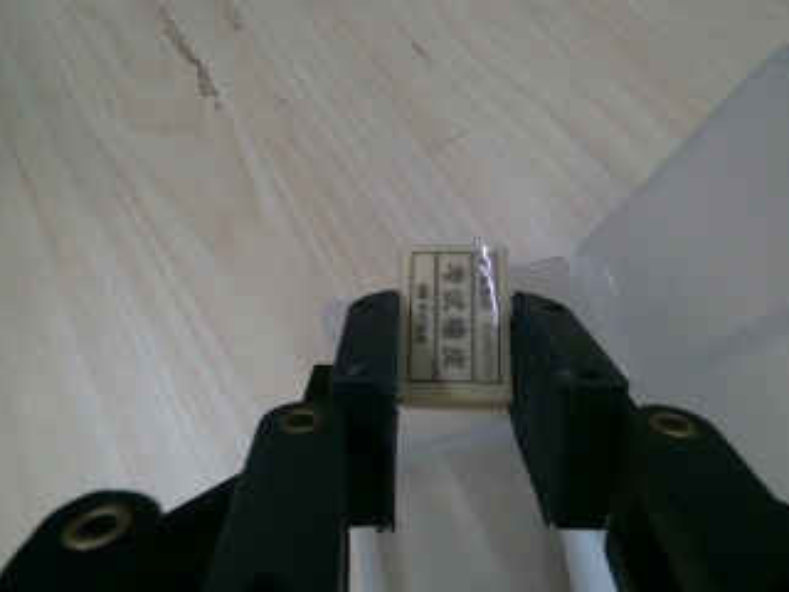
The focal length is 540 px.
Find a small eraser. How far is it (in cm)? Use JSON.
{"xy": [454, 351], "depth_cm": 9.0}
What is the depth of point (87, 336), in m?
0.168
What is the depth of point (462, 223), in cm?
18.1
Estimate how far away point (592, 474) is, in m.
0.068
